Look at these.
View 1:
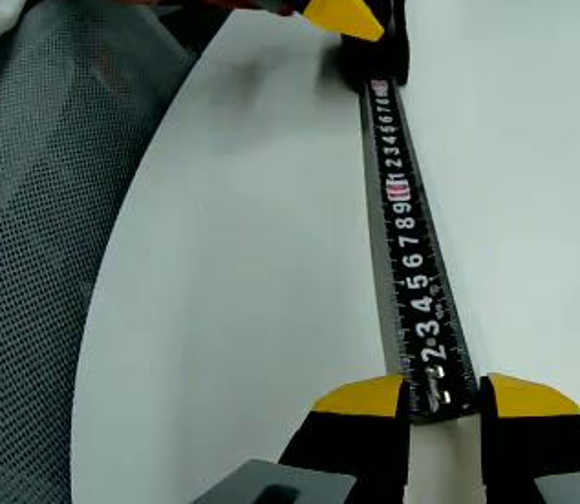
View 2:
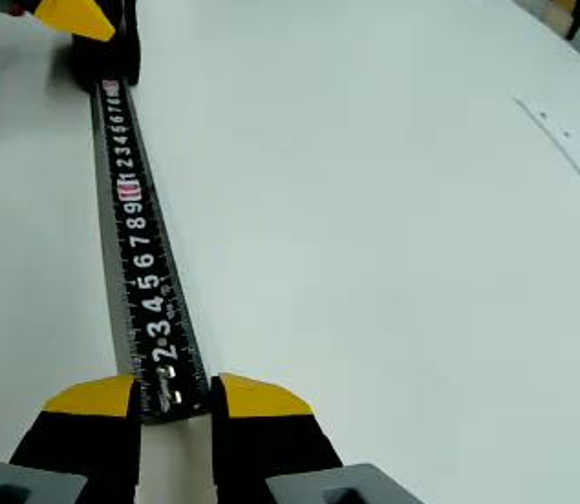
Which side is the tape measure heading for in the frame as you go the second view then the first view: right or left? right
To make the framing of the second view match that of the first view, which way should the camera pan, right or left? left
